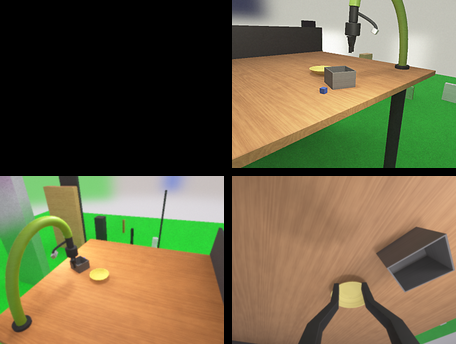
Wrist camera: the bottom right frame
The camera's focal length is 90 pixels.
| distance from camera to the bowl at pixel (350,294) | 12.8 inches |
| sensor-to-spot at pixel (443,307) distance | 14.8 inches |
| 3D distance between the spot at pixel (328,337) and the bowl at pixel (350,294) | 17.0 inches |
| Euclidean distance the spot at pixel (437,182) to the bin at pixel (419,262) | 7.0 inches |
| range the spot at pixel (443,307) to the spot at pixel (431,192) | 19.2 inches |
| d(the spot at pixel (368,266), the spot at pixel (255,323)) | 25.2 inches |
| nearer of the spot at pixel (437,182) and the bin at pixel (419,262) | The spot at pixel (437,182) |
